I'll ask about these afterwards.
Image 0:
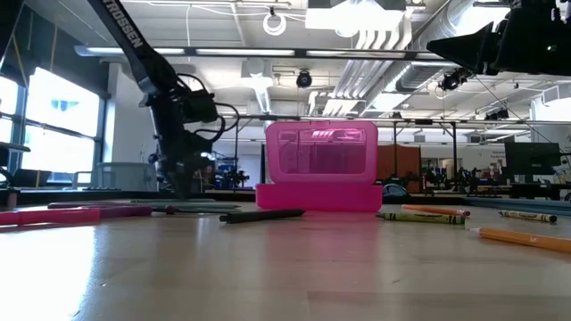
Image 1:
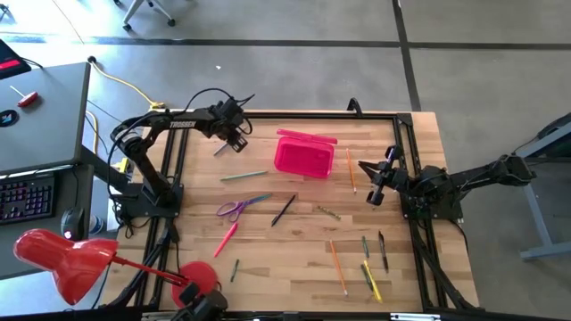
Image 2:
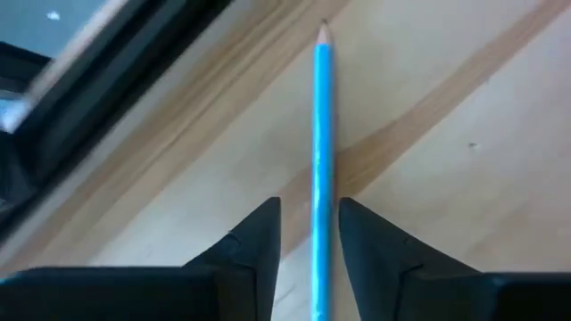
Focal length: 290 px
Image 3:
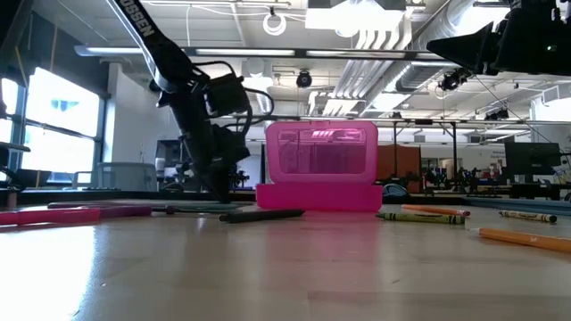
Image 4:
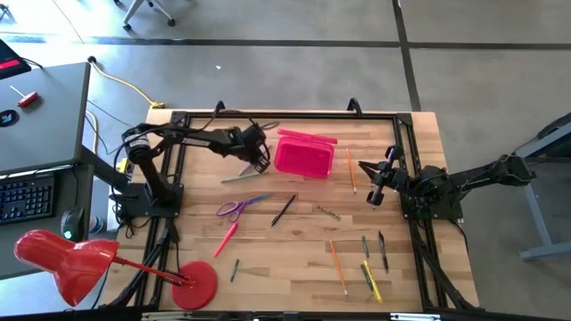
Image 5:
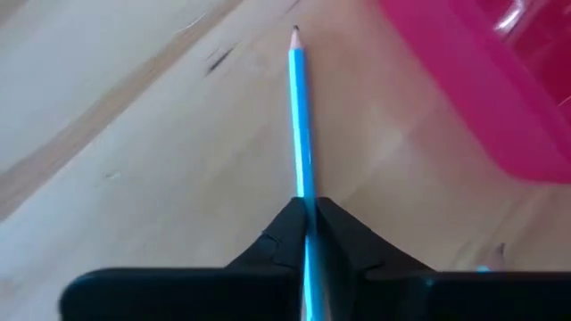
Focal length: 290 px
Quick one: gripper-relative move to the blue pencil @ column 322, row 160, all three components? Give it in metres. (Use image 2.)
Right by 0.003 meters, up by 0.018 meters, forward by 0.009 meters
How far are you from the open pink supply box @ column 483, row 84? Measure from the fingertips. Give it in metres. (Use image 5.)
0.085 meters
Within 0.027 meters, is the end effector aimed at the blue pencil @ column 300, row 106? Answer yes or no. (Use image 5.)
No
